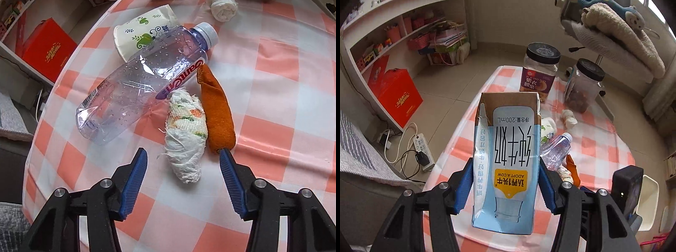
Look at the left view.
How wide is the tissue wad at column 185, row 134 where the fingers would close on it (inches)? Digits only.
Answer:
1.4
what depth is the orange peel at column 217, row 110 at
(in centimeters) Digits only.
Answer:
14.9
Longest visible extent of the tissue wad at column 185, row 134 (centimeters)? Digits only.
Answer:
8.3
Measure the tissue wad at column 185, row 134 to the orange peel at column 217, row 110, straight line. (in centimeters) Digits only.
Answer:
3.9
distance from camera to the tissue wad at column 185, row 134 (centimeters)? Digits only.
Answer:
13.4
